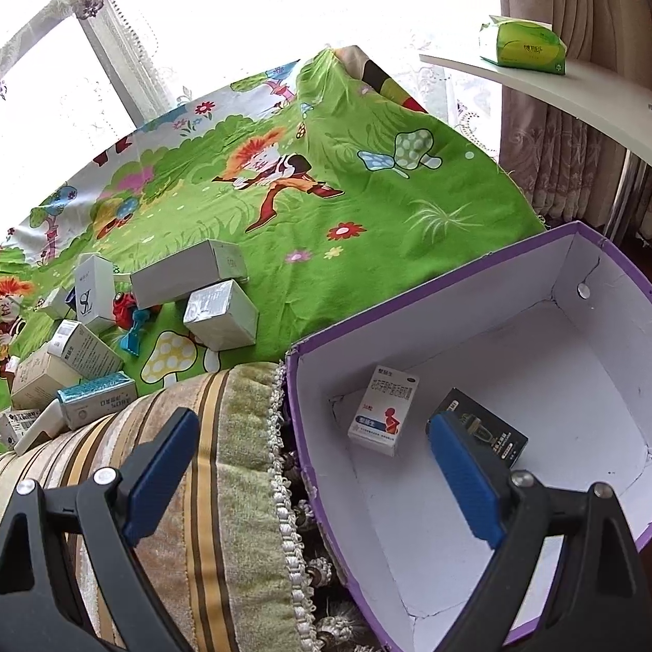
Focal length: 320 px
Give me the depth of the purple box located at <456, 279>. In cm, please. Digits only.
22.6
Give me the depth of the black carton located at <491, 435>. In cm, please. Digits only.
21.4
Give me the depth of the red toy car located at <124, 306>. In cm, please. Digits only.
28.7
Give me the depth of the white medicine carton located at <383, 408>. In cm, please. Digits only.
25.1
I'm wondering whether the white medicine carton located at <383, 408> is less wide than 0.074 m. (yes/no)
yes
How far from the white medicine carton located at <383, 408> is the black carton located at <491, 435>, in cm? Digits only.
9.4
